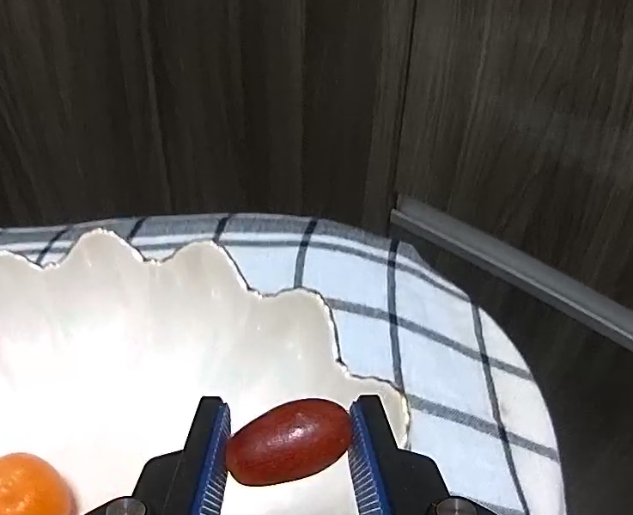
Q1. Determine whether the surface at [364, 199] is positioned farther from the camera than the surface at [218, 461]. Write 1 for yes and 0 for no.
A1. 1

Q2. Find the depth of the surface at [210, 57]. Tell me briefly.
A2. Somewhere near 58.9 cm.

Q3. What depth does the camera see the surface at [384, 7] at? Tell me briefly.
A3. Around 41.8 cm.

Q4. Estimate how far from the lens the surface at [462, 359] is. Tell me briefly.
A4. Looks like 29.9 cm.

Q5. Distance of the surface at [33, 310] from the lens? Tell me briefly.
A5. Depth: 26.1 cm.

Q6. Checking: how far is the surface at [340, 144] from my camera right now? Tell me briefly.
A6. Maybe 53.2 cm.

